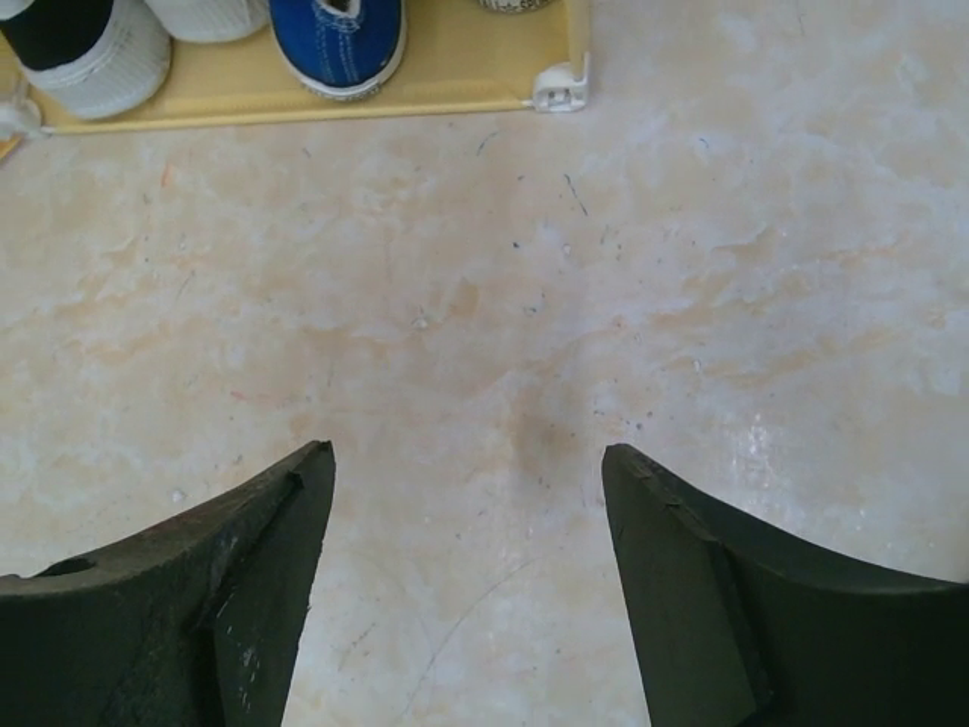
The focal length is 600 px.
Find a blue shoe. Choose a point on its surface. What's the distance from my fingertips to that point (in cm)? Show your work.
Where the fingertips would meet: pixel (469, 449), depth ≈ 14.9 cm
Blue shoe: pixel (336, 37), depth ≈ 25.3 cm
Forward = object depth - fingertip depth = 25.3 - 14.9 = 10.4 cm
Right of the fingertips ≈ -6.0 cm
Down from the fingertips ≈ -16.3 cm
Total distance = √(forward² + right² + down²) = √(10.4² + (-6.0)² + (-16.3)²) = 20.2 cm
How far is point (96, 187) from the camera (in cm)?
36.0
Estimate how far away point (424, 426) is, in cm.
30.6
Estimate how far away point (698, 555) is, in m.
0.09
